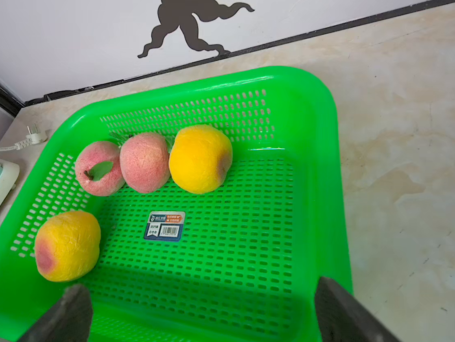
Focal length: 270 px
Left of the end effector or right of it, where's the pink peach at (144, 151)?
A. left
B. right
A. left
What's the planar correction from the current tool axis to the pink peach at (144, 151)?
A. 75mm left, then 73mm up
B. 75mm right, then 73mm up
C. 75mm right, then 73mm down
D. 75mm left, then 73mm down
D. 75mm left, then 73mm down
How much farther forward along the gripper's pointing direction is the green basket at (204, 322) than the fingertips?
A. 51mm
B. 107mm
B. 107mm
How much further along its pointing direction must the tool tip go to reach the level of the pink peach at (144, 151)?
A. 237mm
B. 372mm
A. 237mm
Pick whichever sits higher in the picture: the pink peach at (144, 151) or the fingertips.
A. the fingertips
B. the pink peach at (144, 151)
B. the pink peach at (144, 151)
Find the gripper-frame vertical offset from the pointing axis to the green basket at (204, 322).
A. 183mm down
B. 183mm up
A. 183mm down
